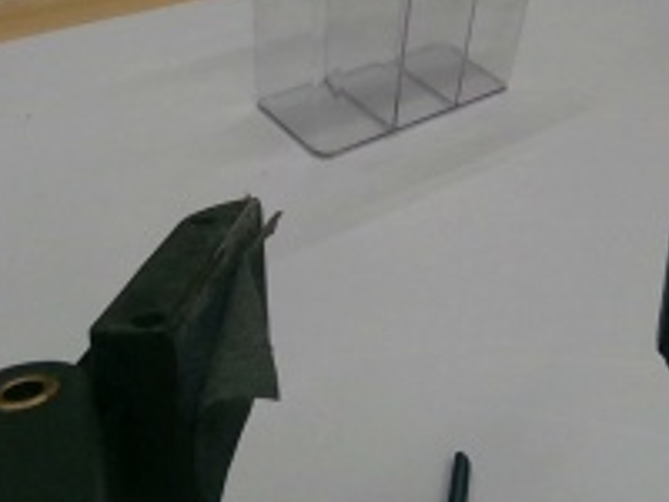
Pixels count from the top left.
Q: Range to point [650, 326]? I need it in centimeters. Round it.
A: 27 centimeters
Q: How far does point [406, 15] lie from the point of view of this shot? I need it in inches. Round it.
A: 12 inches
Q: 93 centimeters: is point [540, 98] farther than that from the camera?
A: no
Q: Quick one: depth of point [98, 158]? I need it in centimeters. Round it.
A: 33 centimeters
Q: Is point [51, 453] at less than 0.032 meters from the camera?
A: no
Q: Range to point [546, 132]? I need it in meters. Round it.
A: 0.36 meters
